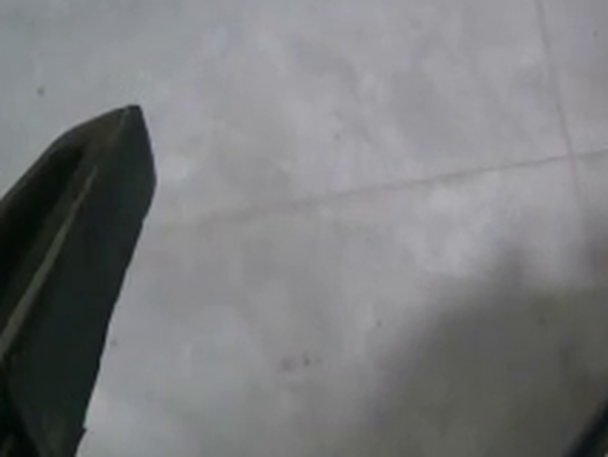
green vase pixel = can't see any green vase
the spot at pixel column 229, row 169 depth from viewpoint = 81.7 cm
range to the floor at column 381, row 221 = 79.2 cm
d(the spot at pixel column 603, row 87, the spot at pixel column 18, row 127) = 51.3 cm
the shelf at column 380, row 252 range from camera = no shelf in view
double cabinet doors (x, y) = no double cabinet doors visible
